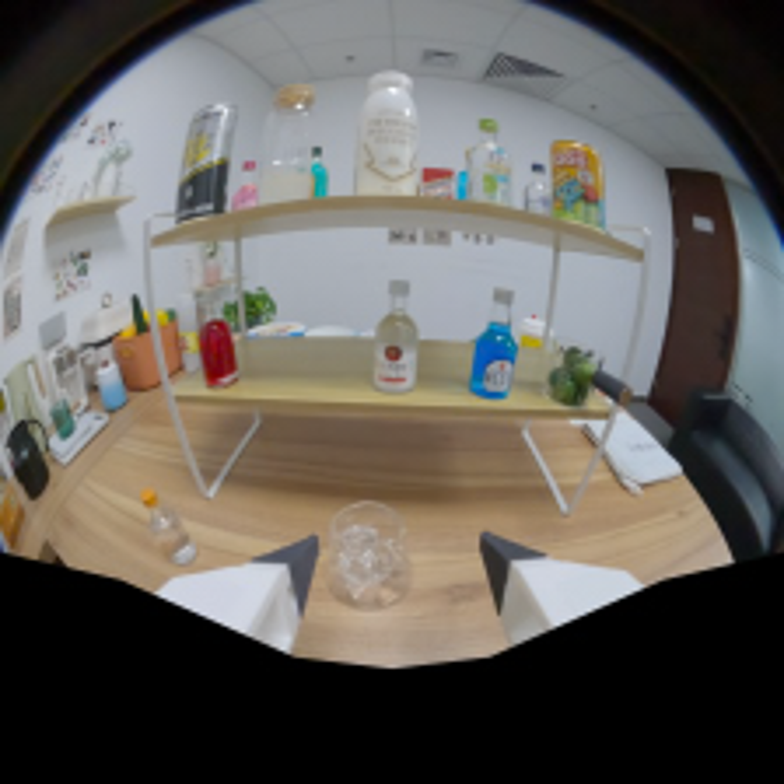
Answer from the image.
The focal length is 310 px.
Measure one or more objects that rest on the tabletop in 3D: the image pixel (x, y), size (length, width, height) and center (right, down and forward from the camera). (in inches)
- clear glass cup: [369, 565]; [3.0, 2.9, 2.8]; [-1.0, 6.1, 9.8] in

